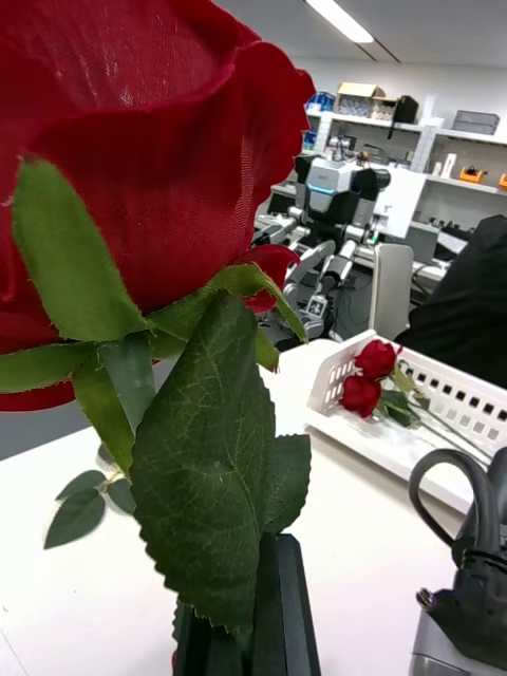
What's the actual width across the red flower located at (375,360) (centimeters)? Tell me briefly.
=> It's about 5.9 centimetres across.
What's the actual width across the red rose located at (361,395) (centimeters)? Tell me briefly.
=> It's about 6.3 centimetres across.
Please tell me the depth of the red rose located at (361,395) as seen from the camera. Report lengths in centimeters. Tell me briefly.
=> Maybe 72.7 centimetres.
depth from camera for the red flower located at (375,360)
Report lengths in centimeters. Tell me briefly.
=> It's roughly 72.3 centimetres from the lens.
